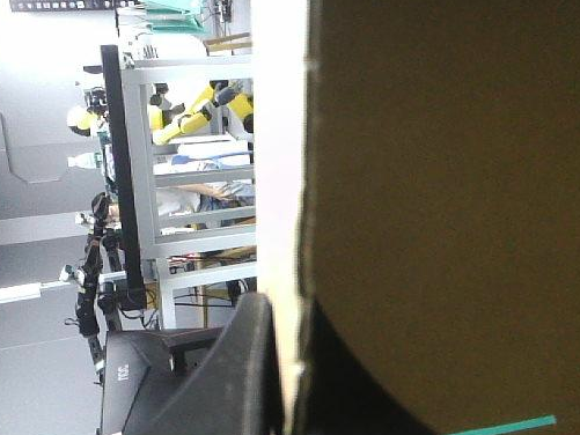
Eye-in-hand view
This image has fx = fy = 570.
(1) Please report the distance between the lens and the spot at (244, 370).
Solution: 0.09 m, roughly.
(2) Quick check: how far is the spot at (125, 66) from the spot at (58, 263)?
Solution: Around 3.78 m, point to point.
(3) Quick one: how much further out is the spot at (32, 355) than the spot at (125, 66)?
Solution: About 2.44 m.
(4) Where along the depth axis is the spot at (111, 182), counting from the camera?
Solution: Somewhere near 1.85 m.
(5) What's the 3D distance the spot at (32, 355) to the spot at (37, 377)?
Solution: Straight line: 0.25 m.
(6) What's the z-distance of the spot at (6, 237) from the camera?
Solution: Somewhere near 5.22 m.
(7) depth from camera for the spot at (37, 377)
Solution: It's about 3.86 m away.
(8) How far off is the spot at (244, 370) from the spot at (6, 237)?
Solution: Roughly 5.75 m in a straight line.
